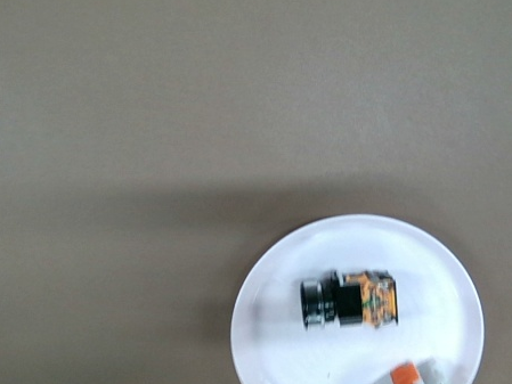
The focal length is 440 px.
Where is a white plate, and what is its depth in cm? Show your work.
Pixel: (301, 375)
Edge pixels: (232, 333), (482, 333)
Size in pixels = 482 - 232 = 250 px
Real size ≈ 18.6 cm
Depth = focal length * real size / size in pixels = 440 * 18.6 / 250 = 32.7 cm
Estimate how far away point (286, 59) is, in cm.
30.1
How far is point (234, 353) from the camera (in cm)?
32.8
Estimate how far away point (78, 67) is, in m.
0.304
